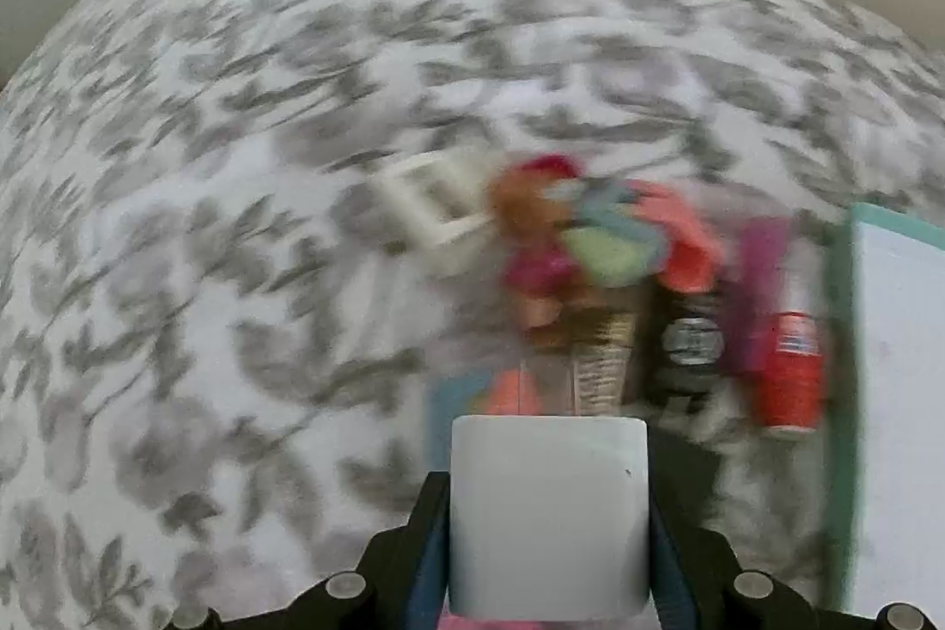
### Please work out how wide the white charger cube near (x=546, y=496) is.
A) 0.8 in
B) 3.1 in
C) 1.6 in
D) 0.4 in
C) 1.6 in

### Find the distance between the white charger cube near (x=546, y=496) and the camera.
A) 2.1 in
B) 3.9 in
B) 3.9 in

